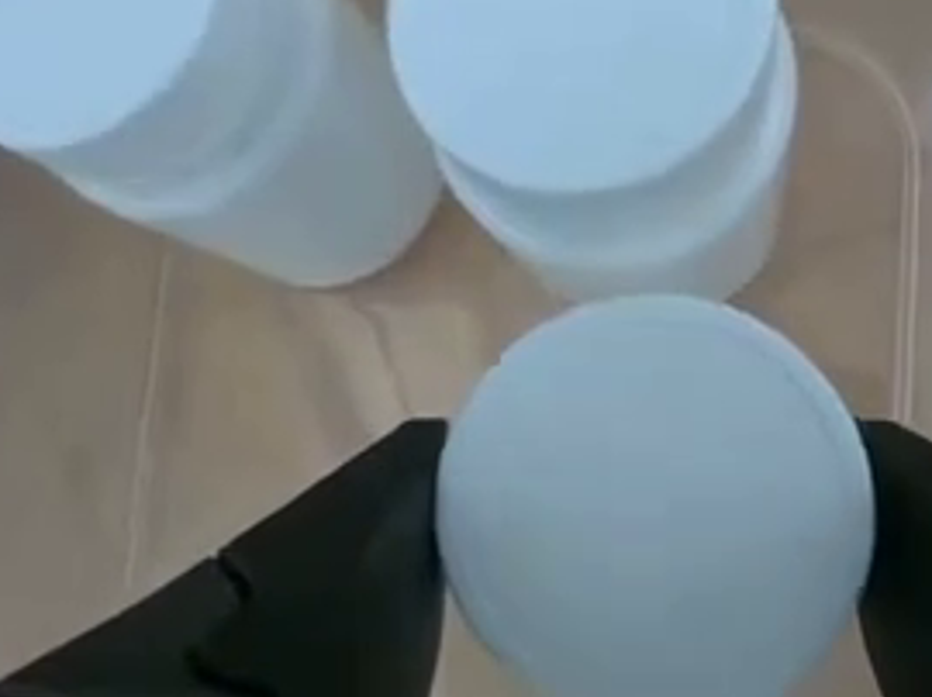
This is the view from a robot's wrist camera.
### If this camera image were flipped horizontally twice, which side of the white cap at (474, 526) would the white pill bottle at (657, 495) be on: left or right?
Right.

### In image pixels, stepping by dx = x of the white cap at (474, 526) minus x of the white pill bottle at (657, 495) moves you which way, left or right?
Left.

